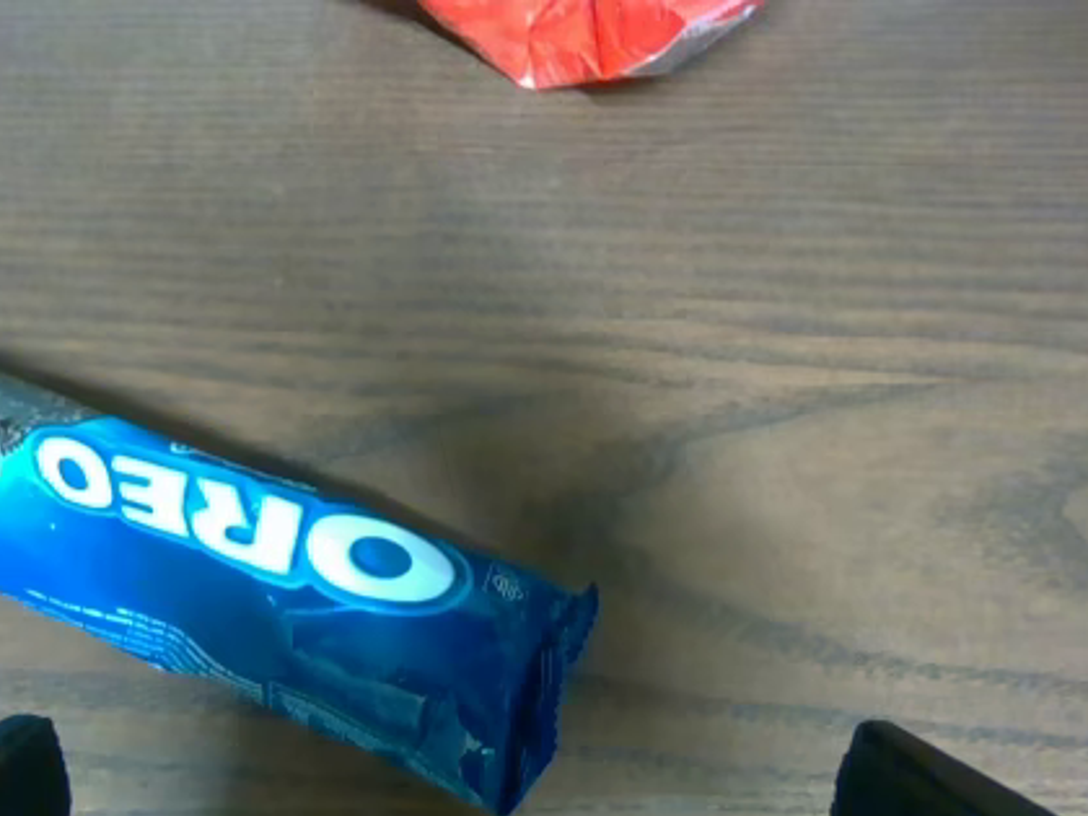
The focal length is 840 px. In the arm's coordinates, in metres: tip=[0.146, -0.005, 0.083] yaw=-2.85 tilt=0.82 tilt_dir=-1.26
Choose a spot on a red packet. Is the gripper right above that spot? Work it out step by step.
Red packet: pixel (560, 42)
Spot straight below the gripper: (440, 773)
Gap right in the picture: about 0.031 m
Gap up in the picture: about 0.195 m
Picture right, in the arm's axes = (cos(yaw), sin(yaw)) = (cos(-2.85), sin(-2.85)) = (-0.958, -0.287)
Picture up, in the arm's axes = (-sin(yaw), cos(yaw)) = (0.287, -0.958)
Move = gap right * picture right + gap up * picture up = 0.031 * (-0.958, -0.287) + 0.195 * (0.287, -0.958) = (0.026, -0.196) m
Target = tip + move = (0.146, -0.005) + (0.026, -0.196) = (0.172, -0.201) m
Length of the move = sqrt(0.026^2 + (-0.196)^2) = 0.198 m
Lined up (within 0.02 m)? 0.198 >= 0.02, so no
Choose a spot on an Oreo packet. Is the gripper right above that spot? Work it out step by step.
Oreo packet: pixel (400, 638)
Spot straight below the gripper: (440, 773)
Gap right in the picture: about -0.008 m
Gap up in the picture: about 0.023 m
Picture right, in the arm's axes = (cos(yaw), sin(yaw)) = (cos(-2.85), sin(-2.85)) = (-0.958, -0.287)
Picture up, in the arm's axes = (-sin(yaw), cos(yaw)) = (0.287, -0.958)
Move = gap right * picture right + gap up * picture up = -0.008 * (-0.958, -0.287) + 0.023 * (0.287, -0.958) = (0.014, -0.020) m
Target = tip + move = (0.146, -0.005) + (0.014, -0.020) = (0.160, -0.025) m
Length of the move = sqrt(0.014^2 + (-0.020)^2) = 0.024 m
Lined up (within 0.02 m)? 0.024 >= 0.02, so no
